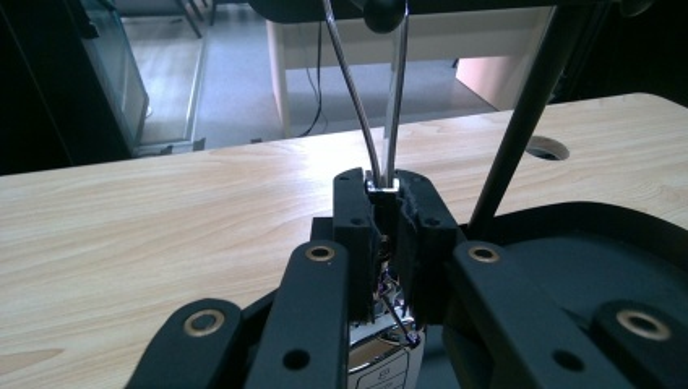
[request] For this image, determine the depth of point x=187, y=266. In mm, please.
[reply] 243 mm
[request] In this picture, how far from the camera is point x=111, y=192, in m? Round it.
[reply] 0.30 m
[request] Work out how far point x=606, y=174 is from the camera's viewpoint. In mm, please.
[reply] 343 mm
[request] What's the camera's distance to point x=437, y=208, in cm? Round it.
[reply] 9 cm
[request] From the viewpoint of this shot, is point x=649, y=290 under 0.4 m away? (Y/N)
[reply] Y
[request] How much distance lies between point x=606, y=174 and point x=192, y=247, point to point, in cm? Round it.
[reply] 38 cm
